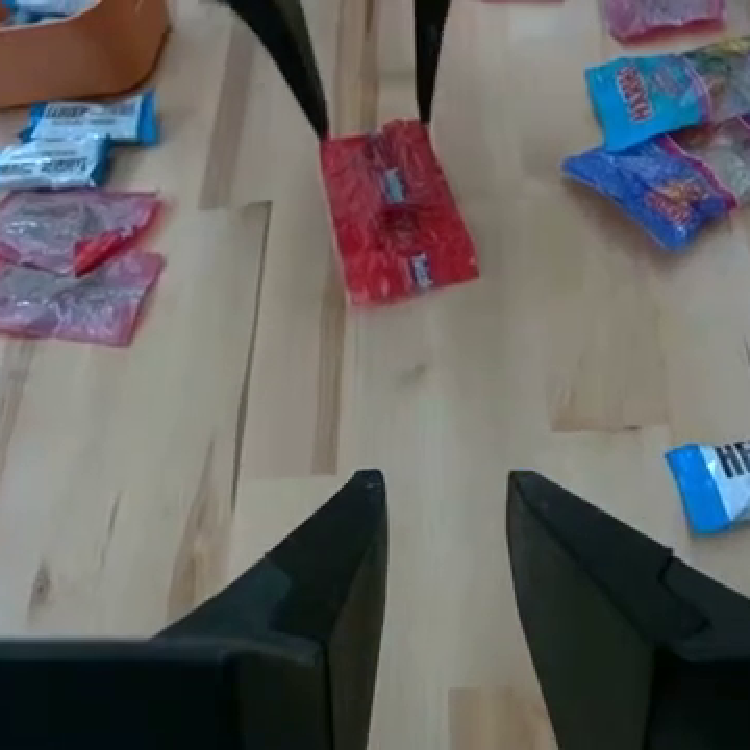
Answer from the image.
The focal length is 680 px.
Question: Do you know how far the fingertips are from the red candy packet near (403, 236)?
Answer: 229 millimeters.

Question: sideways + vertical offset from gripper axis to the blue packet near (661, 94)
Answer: 119 millimeters right, 74 millimeters up.

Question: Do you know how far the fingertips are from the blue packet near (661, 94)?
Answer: 285 millimeters.

